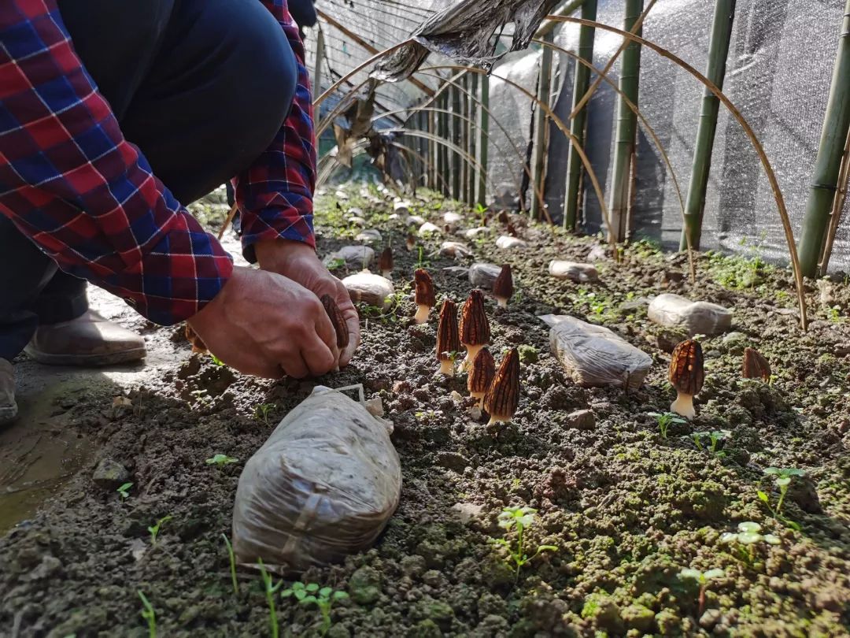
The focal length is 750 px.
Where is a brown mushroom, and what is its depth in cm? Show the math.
Pixel: (504, 391)
Opposite edges: (496, 422), (514, 348)
Span in the image = sqrt((514 - 496)^2 + (422 - 348)^2) = 76 px
Actual span: about 8.7 cm
Depth = focal length * actual span / span in the image = 750 * 8.7 / 76 = 85.9 cm
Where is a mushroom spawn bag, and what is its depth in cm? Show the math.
Pixel: (316, 487)
Opposite edges: (252, 565), (372, 417)
Span in the image = sqrt((372 - 252)^2 + (565 - 417)^2) = 191 px
Actual span: about 16.2 cm
Depth = focal length * actual span / span in the image = 750 * 16.2 / 191 = 63.6 cm
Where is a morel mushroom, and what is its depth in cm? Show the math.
Pixel: (686, 376)
Opposite edges: (685, 417), (689, 339)
Span in the image = sqrt((689 - 685)^2 + (417 - 339)^2) = 78 px
Actual span: about 9.4 cm
Depth = focal length * actual span / span in the image = 750 * 9.4 / 78 = 90.4 cm
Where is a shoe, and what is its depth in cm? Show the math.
Pixel: (85, 343)
Opposite edges: (29, 343), (144, 343)
Span in the image = 144 - 29 = 115 px
Actual span: about 17.0 cm
Depth = focal length * actual span / span in the image = 750 * 17.0 / 115 = 110.9 cm
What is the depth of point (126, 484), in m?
0.748
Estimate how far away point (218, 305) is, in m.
0.743
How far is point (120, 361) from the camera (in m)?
1.119
